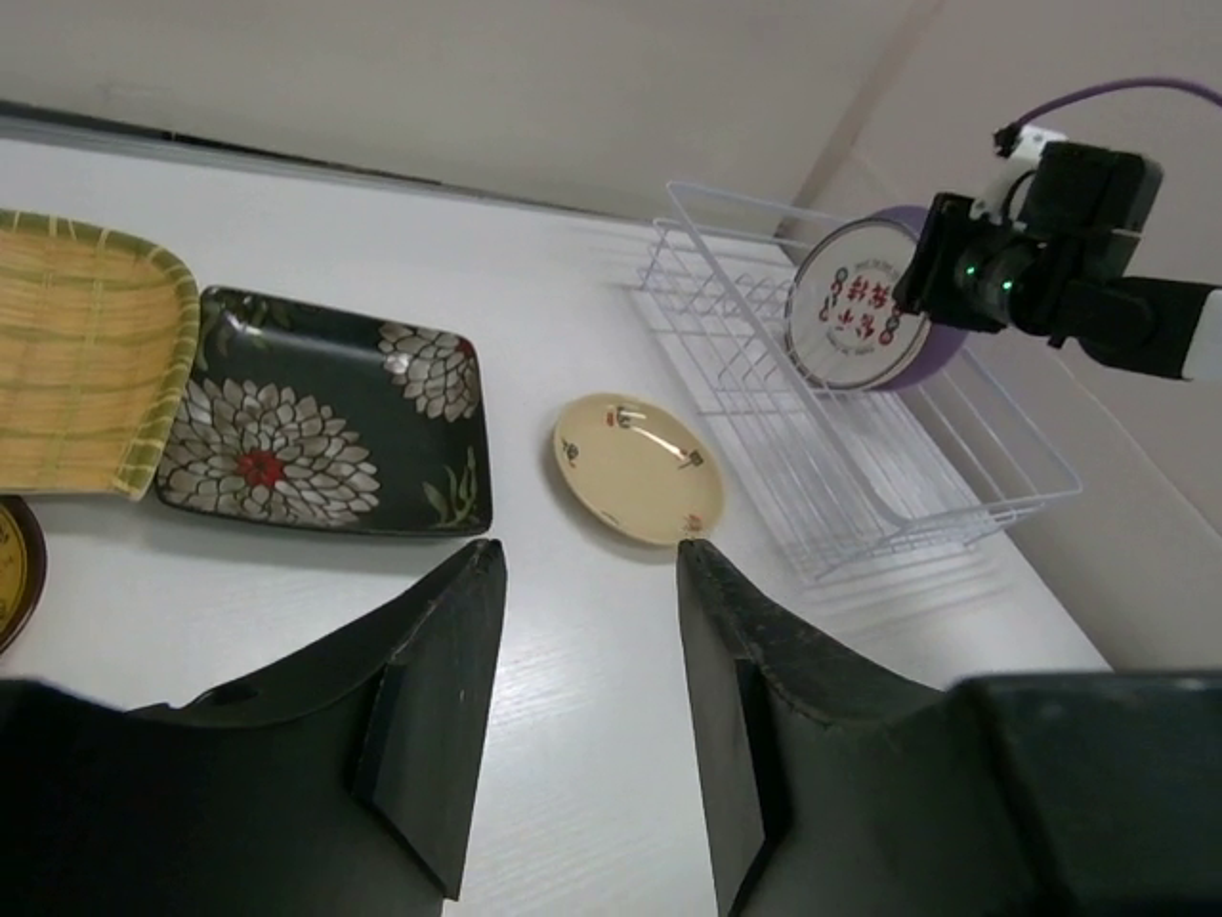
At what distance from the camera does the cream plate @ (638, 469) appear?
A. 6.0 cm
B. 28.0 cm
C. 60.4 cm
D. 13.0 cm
C. 60.4 cm
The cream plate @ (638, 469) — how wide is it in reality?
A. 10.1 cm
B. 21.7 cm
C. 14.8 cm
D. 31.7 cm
C. 14.8 cm
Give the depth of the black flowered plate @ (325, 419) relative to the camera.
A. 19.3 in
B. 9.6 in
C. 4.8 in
A. 19.3 in
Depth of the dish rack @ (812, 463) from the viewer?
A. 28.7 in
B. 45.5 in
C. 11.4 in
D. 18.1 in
A. 28.7 in
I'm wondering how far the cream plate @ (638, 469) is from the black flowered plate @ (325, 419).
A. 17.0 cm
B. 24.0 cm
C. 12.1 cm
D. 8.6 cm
B. 24.0 cm
